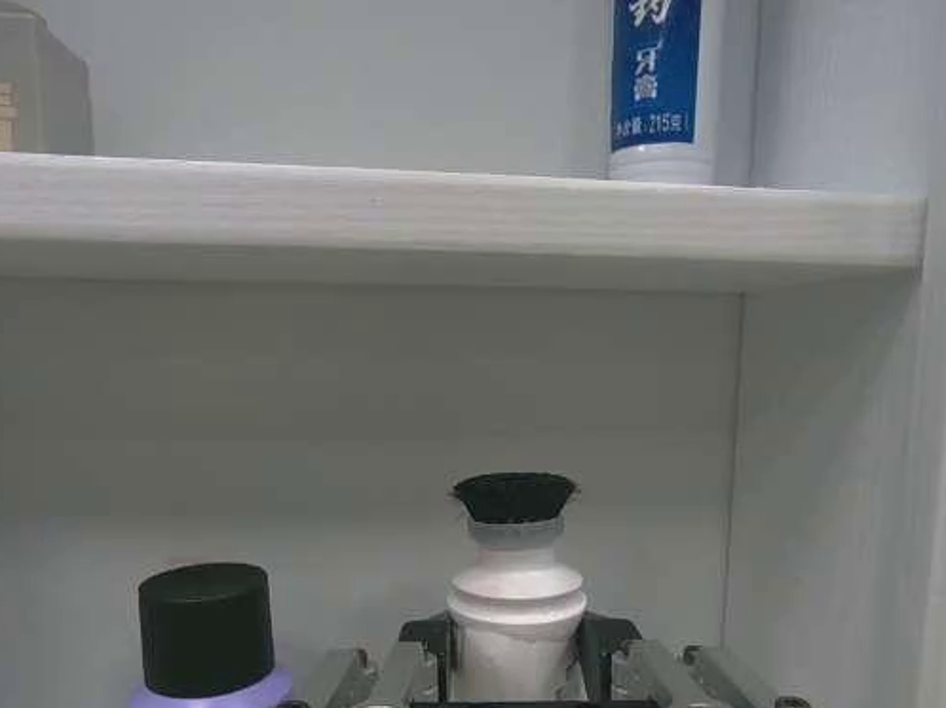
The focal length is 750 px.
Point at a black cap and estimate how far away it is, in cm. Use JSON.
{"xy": [206, 625], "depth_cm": 19.1}
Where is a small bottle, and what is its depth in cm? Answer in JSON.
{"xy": [667, 38], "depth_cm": 21.6}
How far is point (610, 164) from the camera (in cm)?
23.3
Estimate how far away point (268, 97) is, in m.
0.219
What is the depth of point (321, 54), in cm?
21.9
